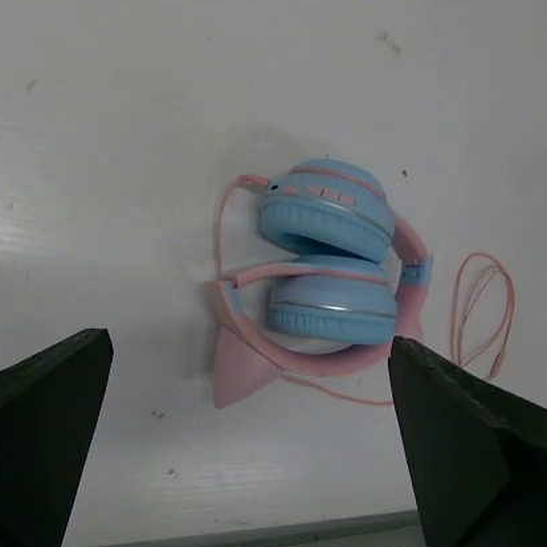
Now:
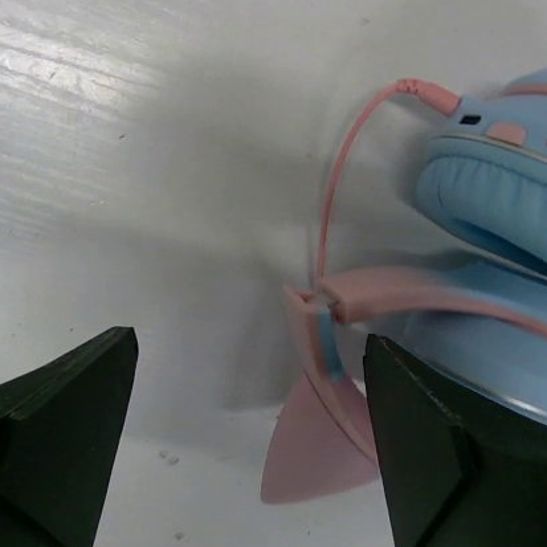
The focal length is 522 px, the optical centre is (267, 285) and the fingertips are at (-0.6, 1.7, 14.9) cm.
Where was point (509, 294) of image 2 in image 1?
[312, 262]
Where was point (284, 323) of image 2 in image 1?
[208, 312]
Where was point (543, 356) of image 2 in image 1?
[334, 284]
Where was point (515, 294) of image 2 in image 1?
[315, 262]
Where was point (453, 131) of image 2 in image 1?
[269, 194]
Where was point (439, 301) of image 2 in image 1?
[282, 270]
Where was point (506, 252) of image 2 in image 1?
[308, 248]
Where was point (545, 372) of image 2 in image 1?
[336, 290]
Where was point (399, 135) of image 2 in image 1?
[246, 203]
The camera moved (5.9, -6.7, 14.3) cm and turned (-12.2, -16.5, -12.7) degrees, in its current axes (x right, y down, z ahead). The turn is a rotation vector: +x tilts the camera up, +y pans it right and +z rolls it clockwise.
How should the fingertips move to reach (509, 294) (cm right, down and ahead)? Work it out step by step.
Same point in image 1: (312, 262)
Lens distortion: small
With the camera's turn undone = (312, 262) rotated by (12.2, 16.5, 12.7) degrees = (493, 172)
Parallax in y = 172 - 294 = -122 px
Pixels from centre = 172 - 285 = -113 px
Depth = (focal length · move down - pixels from centre · move ahead) / parallax = (522 · (-6.7) - (-113) · 14.3) / (-122) = (-3497.4 - (-1615.9)) / (-122) = -1881.5 / (-122) = 15.4 cm
Right of the camera = (x - centre x) · depth / focal length = (509 - 267) · 15.4 / 522 = 7.1 cm
Down from the camera = (y - centre y) · depth / focal length = (294 - 285) · 15.4 / 522 = 0.3 cm
Offset = (right, down, depth) - fingertips = (7.1, 0.3, 15.4) - (-0.6, 1.7, 14.9) = (7.7, -1.4, 0.5) cm
If I closed now, would that point be between the fingertips? no
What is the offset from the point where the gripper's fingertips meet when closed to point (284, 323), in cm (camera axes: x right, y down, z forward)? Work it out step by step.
Same point in image 1: (208, 312)
Lens distortion: small
With the camera's turn undone = (208, 312) rotated by (12.2, 16.5, 12.7) degrees = (367, 203)
Parallax in y = 203 - 323 = -120 px
Pixels from centre = 203 - 285 = -82 px
Depth = (focal length · move down - pixels from centre · move ahead) / parallax = (522 · (-6.7) - (-82) · 14.3) / (-120) = (-3497.4 - (-1172.6)) / (-120) = -2324.8 / (-120) = 19.4 cm
Right of the camera = (x - centre x) · depth / focal length = (284 - 267) · 19.4 / 522 = 0.6 cm
Down from the camera = (y - centre y) · depth / focal length = (323 - 285) · 19.4 / 522 = 1.4 cm
Offset = (right, down, depth) - fingertips = (0.6, 1.4, 19.4) - (-0.6, 1.7, 14.9) = (1.2, -0.3, 4.5) cm
If I closed now, would that point be between the fingertips? no
